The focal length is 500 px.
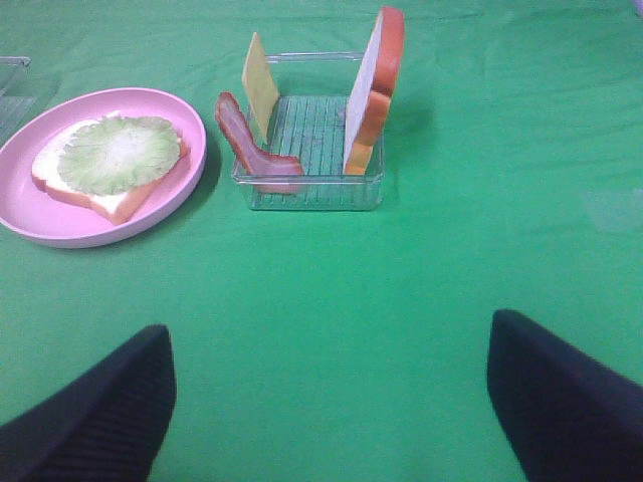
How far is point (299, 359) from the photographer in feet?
1.217

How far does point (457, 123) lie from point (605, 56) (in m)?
0.211

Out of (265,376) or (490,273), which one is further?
(490,273)

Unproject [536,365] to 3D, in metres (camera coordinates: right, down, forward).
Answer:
(0.041, 0.027, 0.097)

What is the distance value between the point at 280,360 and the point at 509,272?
0.640 feet

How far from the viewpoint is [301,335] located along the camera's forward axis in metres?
0.383

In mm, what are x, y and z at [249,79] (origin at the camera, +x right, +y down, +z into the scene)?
(-69, -139, 488)

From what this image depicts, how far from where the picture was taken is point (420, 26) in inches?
25.54

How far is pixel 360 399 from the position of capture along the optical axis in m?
0.350

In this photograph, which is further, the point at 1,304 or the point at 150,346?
the point at 1,304

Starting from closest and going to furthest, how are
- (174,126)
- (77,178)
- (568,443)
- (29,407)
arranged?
(568,443) < (29,407) < (77,178) < (174,126)

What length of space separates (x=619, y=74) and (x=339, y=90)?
1.015ft

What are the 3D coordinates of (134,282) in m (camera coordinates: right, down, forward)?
(-0.158, 0.050, 0.425)

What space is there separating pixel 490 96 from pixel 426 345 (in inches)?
12.17

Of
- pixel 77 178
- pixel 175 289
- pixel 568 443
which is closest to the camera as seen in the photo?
pixel 568 443

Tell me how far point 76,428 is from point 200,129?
1.481 ft

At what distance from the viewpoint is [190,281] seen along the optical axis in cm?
42.2

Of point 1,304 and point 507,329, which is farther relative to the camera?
point 1,304

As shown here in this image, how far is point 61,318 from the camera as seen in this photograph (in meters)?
0.407

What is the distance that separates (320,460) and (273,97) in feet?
1.242

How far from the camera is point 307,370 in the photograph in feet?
1.199

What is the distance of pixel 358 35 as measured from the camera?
2.114 ft

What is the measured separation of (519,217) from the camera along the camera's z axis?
0.443 meters
